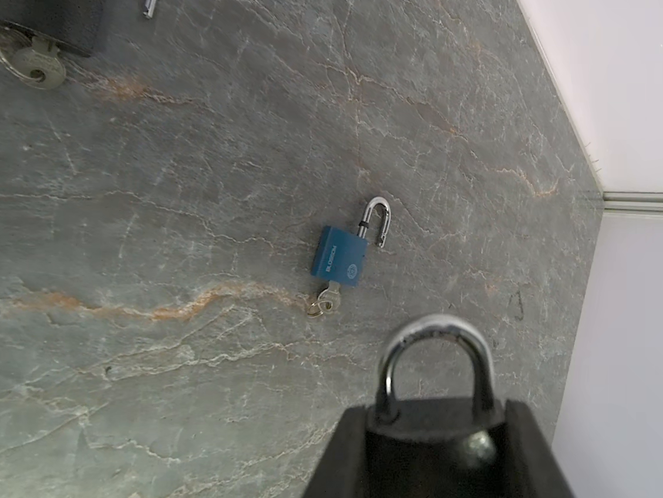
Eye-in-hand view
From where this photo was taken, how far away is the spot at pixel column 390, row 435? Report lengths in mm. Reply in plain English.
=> The range from the camera to the spot at pixel column 390, row 435 is 84 mm.
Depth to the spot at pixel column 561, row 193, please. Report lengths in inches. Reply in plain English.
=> The camera is separated from the spot at pixel column 561, row 193 by 21.3 in.
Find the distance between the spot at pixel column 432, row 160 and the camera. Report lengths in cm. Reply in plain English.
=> The spot at pixel column 432, row 160 is at a depth of 36.3 cm.
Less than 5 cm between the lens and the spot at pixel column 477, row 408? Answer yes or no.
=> No
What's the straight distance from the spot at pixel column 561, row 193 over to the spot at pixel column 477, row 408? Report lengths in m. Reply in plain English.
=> In the real scene, the spot at pixel column 561, row 193 and the spot at pixel column 477, row 408 are separated by 0.566 m, point to point.
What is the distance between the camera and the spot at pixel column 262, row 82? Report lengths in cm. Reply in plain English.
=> Relative to the camera, the spot at pixel column 262, row 82 sits at a depth of 26.2 cm.
